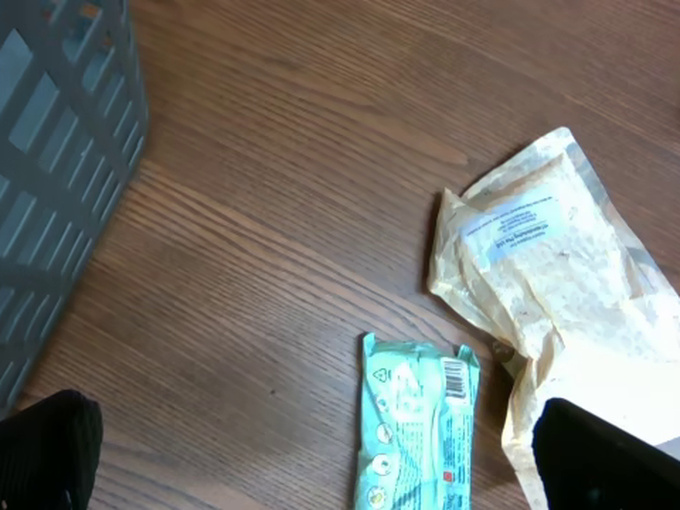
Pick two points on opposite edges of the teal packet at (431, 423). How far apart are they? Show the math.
True span ≈ 7.2 cm
Opposite edges: (358, 421), (473, 425)
Apparent span = √((473 - 358)² + (425 - 421)²) = 115 px
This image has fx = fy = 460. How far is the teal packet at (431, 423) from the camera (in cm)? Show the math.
Depth = focal length × true span / apparent span = 460 × 7.2 / 115 = 28.8 cm
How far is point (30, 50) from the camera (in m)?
0.14
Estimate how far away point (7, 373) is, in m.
0.24
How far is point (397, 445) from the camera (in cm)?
28.5
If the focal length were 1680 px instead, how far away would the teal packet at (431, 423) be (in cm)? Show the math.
Depth = focal length × true span / apparent span = 1680 × 7.2 / 115 = 105.2 cm
